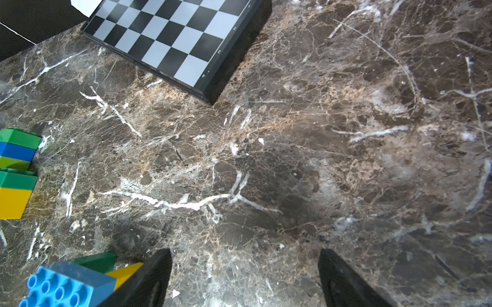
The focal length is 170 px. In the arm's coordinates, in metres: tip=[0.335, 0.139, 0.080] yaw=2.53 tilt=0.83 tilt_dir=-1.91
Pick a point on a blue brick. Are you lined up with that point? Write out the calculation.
Blue brick: pixel (64, 285)
Spot straight below the gripper: (265, 241)
Error right in the image ~ -0.145 m
Error up in the image ~ -0.028 m
Image right, in the arm's axes = (cos(yaw), sin(yaw)) = (cos(2.53), sin(2.53)) = (-0.819, 0.574)
Image up, in the arm's axes = (-sin(yaw), cos(yaw)) = (-0.574, -0.819)
Move = error right * image right + error up * image up = -0.145 * (-0.819, 0.574) + (-0.028) * (-0.574, -0.819) = (0.135, -0.060) m
New position = tip + move = (0.335, 0.139) + (0.135, -0.060) = (0.470, 0.079) m
Length of the move = sqrt(0.135**2 + (-0.060)**2) = 0.148 m
Lined up (within 0.02 m)? 0.148 >= 0.02, so no
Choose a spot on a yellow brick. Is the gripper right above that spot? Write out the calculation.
Yellow brick: pixel (122, 274)
Spot straight below the gripper: (265, 241)
Error right in the image ~ -0.134 m
Error up in the image ~ -0.030 m
Image right, in the arm's axes = (cos(yaw), sin(yaw)) = (cos(2.53), sin(2.53)) = (-0.819, 0.574)
Image up, in the arm's axes = (-sin(yaw), cos(yaw)) = (-0.574, -0.819)
Move = error right * image right + error up * image up = -0.134 * (-0.819, 0.574) + (-0.030) * (-0.574, -0.819) = (0.127, -0.052) m
New position = tip + move = (0.335, 0.139) + (0.127, -0.052) = (0.462, 0.087) m
Length of the move = sqrt(0.127**2 + (-0.052)**2) = 0.137 m
Lined up (within 0.02 m)? 0.137 >= 0.02, so no
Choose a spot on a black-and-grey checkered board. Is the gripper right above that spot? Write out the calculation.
Black-and-grey checkered board: pixel (171, 34)
Spot straight below the gripper: (265, 241)
Error right in the image ~ -0.108 m
Error up in the image ~ 0.227 m
Image right, in the arm's axes = (cos(yaw), sin(yaw)) = (cos(2.53), sin(2.53)) = (-0.819, 0.574)
Image up, in the arm's axes = (-sin(yaw), cos(yaw)) = (-0.574, -0.819)
Move = error right * image right + error up * image up = -0.108 * (-0.819, 0.574) + 0.227 * (-0.574, -0.819) = (-0.042, -0.248) m
New position = tip + move = (0.335, 0.139) + (-0.042, -0.248) = (0.293, -0.109) m
Length of the move = sqrt((-0.042)**2 + (-0.248)**2) = 0.252 m
Lined up (within 0.02 m)? 0.252 >= 0.02, so no
